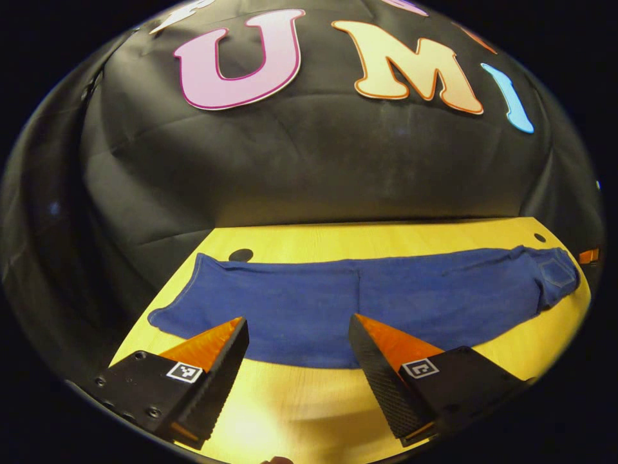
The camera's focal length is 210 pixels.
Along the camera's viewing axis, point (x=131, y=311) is 480mm out.
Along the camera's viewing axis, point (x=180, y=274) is 376mm out.
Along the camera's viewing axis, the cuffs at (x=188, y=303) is 293mm out.
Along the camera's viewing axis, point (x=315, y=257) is 396mm out.
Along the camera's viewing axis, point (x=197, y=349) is 85mm out.
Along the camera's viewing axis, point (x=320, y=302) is 288mm out.
